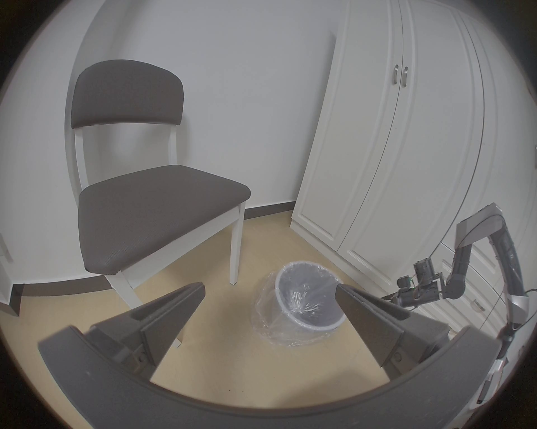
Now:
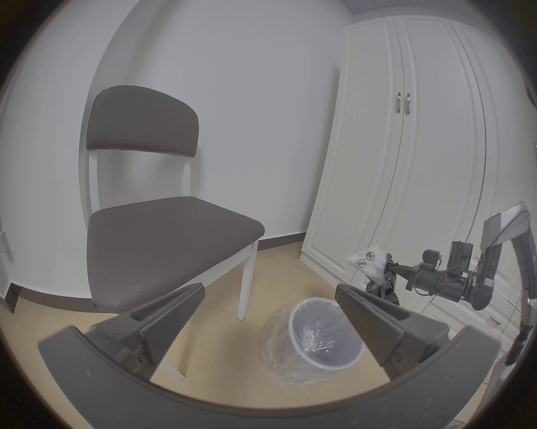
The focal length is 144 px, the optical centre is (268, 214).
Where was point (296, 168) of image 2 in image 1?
[287, 136]
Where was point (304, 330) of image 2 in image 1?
[292, 292]
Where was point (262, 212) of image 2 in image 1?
[252, 180]
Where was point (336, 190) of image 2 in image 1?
[326, 159]
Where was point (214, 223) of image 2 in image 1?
[201, 186]
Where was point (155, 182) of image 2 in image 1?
[142, 154]
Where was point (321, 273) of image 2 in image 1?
[310, 240]
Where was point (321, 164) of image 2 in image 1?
[313, 132]
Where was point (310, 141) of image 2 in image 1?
[302, 109]
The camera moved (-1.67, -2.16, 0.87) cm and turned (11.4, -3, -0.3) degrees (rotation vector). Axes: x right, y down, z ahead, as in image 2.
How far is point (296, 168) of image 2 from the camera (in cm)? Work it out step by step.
In image 1: (287, 136)
Lens distortion: too large to triangulate
Depth ≈ 96.6 cm
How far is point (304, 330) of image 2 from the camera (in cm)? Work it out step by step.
In image 1: (292, 292)
Lens distortion: too large to triangulate
Depth ≈ 37.1 cm
